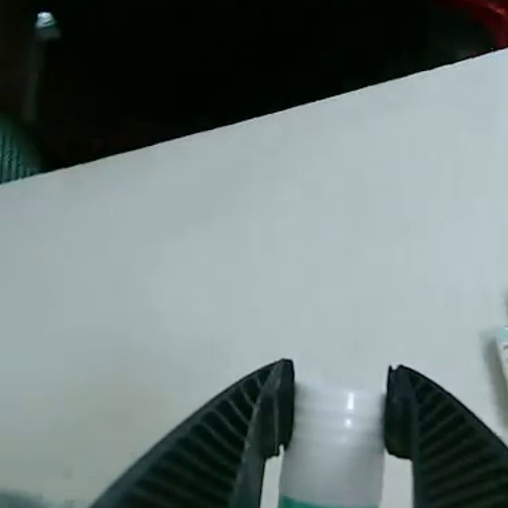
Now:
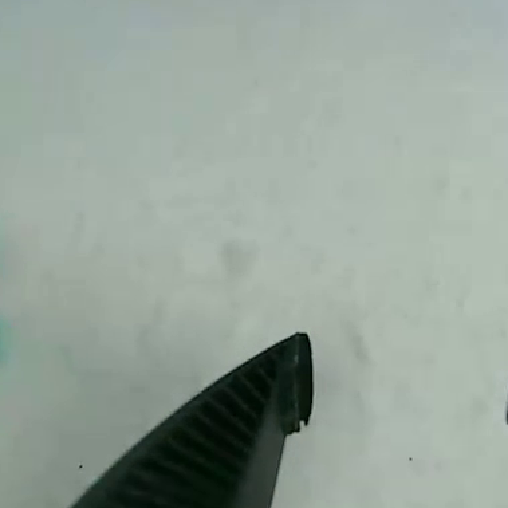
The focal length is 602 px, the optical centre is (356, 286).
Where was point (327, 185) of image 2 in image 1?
[289, 326]
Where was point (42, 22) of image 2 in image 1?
[39, 253]
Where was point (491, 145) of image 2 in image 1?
[386, 255]
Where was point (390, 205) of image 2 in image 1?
[334, 327]
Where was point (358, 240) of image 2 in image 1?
[321, 362]
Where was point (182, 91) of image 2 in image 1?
[165, 281]
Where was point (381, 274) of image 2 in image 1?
[343, 382]
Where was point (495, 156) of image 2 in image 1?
[391, 263]
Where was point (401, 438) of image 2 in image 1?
[387, 490]
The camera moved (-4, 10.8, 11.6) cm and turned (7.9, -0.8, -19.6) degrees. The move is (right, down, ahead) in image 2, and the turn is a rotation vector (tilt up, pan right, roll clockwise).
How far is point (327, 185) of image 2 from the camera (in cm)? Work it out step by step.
Match in image 1: (289, 326)
Lens distortion: small
With the camera's turn undone = (289, 326) rotated by (-7.9, 0.8, 19.6) degrees = (272, 385)
Disparity in y = 385 - 185 = 200 px
Pixels from centre = 385 - 286 = 99 px
Depth = (focal length * move down - pixels from centre * move ahead) / disparity = (602 * 10.8 - 99 * 11.6) / 200 = (6501.6 - 1148.4) / 200 = 5353.2 / 200 = 26.8 cm
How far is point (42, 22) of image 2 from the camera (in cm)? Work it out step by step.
Match in image 1: (39, 253)
Lens distortion: small
With the camera's turn undone = (39, 253) rotated by (-7.9, 0.8, 19.6) degrees = (68, 233)
Disparity in y = 233 - 22 = 211 px
Pixels from centre = 233 - 286 = -53 px
Depth = (focal length * move down - pixels from centre * move ahead) / disparity = (602 * 10.8 - (-53) * 11.6) / 211 = (6501.6 - (-614.8)) / 211 = 7116.4 / 211 = 33.7 cm
